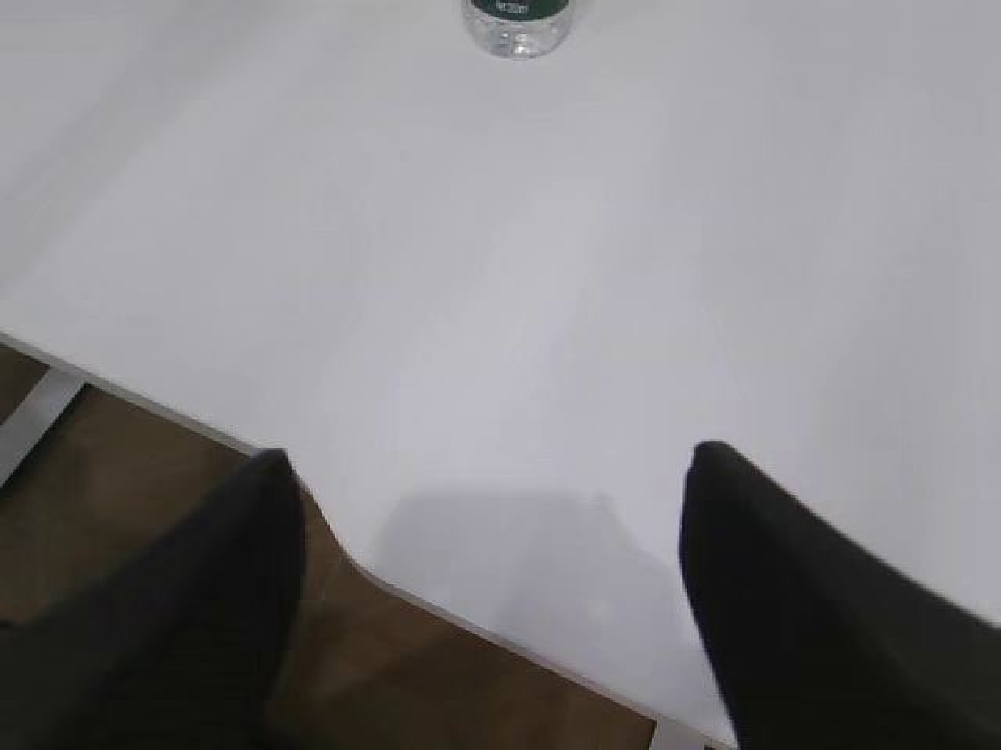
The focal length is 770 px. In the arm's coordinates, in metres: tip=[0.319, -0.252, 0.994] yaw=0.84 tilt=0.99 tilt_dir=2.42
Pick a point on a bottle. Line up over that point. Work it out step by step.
Bottle: pixel (520, 30)
Spot straight below the gripper: (496, 674)
Offset right in the picture ≈ 0.017 m
Offset up in the picture ≈ 0.315 m
Picture right, in the arm's axes = (cos(yaw), sin(yaw)) = (cos(0.84), sin(0.84)) = (0.667, 0.745)
Picture up, in the arm's axes = (-sin(yaw), cos(yaw)) = (-0.745, 0.667)
Move = offset right * picture right + offset up * picture up = 0.017 * (0.667, 0.745) + 0.315 * (-0.745, 0.667) = (-0.223, 0.223) m
New position = tip + move = (0.319, -0.252) + (-0.223, 0.223) = (0.096, -0.029) m
Length of the move = sqrt((-0.223)^2 + 0.223^2) = 0.315 m
Lined up already (within 0.02 m)? 0.315 >= 0.02, so no
